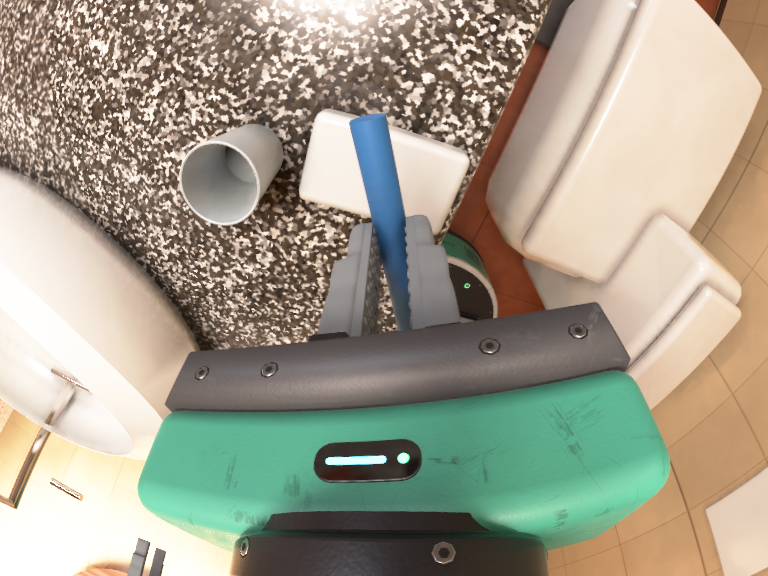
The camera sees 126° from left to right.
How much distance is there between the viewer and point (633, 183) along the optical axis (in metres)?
0.673

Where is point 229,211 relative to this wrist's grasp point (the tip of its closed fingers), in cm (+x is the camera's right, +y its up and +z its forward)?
(-12.7, 3.7, 9.1)

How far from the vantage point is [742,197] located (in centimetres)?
63.7

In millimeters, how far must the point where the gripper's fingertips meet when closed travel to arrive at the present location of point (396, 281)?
22

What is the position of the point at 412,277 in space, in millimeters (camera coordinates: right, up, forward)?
(10, 4, 118)

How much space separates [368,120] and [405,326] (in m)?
0.109

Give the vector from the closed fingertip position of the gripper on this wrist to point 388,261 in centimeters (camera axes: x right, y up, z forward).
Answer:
(-0.2, -1.1, 0.1)

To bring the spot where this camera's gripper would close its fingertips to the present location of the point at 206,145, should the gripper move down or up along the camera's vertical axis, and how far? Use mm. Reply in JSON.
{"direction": "up", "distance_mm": 82}

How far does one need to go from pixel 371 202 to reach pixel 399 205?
1.2 centimetres

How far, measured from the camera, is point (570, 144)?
2.361 ft

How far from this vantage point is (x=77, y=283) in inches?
10.52

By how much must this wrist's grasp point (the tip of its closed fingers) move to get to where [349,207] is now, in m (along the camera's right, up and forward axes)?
(-0.033, 0.044, 0.125)

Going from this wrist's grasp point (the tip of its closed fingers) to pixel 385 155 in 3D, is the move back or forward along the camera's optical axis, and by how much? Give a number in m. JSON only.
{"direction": "back", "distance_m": 0.030}

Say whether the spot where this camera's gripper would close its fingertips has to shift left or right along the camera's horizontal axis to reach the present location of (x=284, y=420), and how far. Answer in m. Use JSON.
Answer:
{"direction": "left", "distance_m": 0.024}

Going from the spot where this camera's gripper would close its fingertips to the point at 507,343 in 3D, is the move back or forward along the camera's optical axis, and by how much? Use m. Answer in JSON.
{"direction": "back", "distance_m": 0.092}

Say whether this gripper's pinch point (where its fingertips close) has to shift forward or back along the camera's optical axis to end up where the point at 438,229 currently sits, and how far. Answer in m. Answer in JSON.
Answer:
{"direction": "forward", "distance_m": 0.137}

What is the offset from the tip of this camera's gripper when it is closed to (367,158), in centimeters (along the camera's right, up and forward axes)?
(-1.1, 2.8, -3.0)

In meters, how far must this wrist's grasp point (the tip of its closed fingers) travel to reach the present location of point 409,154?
0.126

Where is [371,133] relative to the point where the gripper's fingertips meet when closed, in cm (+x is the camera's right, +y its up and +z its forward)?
(-0.9, 3.6, -3.7)
